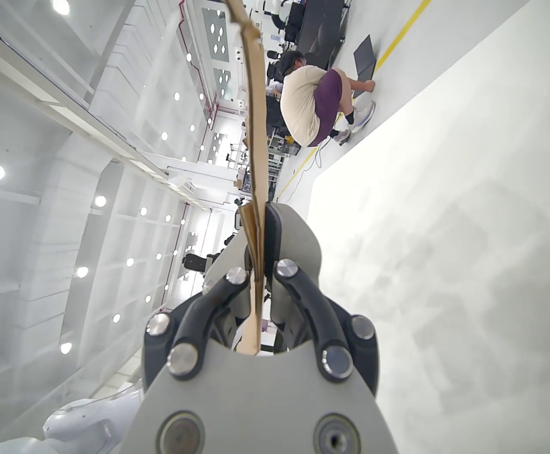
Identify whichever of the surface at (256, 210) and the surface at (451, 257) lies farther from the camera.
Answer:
The farther one is the surface at (451, 257).
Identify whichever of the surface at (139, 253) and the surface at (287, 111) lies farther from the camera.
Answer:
The farther one is the surface at (139, 253).
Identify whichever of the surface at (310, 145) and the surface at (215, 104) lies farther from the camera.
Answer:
The farther one is the surface at (215, 104).
